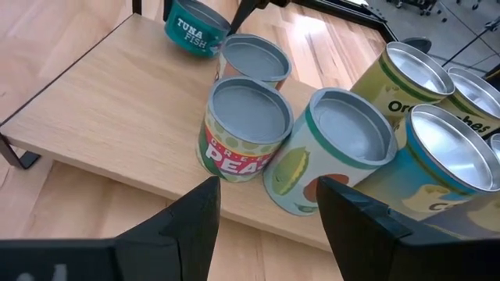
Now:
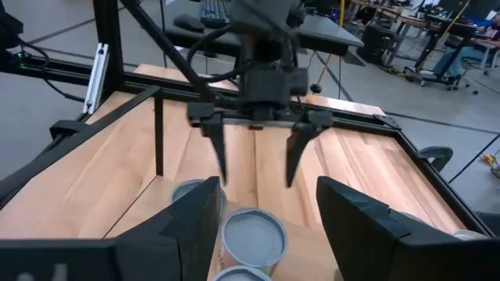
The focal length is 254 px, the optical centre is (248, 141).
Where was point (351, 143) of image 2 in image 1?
[336, 27]
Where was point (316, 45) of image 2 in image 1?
out of view
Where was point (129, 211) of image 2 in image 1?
[102, 42]
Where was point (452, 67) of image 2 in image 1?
out of view
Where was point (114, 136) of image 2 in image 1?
out of view
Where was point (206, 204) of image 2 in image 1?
on the gripper
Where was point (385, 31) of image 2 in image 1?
out of view
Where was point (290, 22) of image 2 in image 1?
out of view
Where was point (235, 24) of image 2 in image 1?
moved
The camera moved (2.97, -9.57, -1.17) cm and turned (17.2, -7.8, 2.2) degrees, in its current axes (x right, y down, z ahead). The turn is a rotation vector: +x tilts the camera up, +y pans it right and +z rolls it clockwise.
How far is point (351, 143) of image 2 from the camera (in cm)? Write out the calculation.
Same point in image 1: (336, 27)
Lens distortion: small
With the camera's turn undone = (336, 27) rotated by (-17.2, 7.8, -2.2) degrees = (364, 103)
Shift in y = 103 - 143 = -40 px
Pixels from centre = 103 - 141 = -38 px
Depth = (focal length * move down - pixels from centre * move ahead) / shift = (254 * (-9.57) - (-38) * (-1.17)) / (-40) = (-2430.78 - 44.46) / (-40) = -2475.24 / (-40) = 61.9 cm
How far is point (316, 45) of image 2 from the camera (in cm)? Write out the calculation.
Same point in image 1: out of view, so can't triangulate
Estimated depth ≈ 90.4 cm
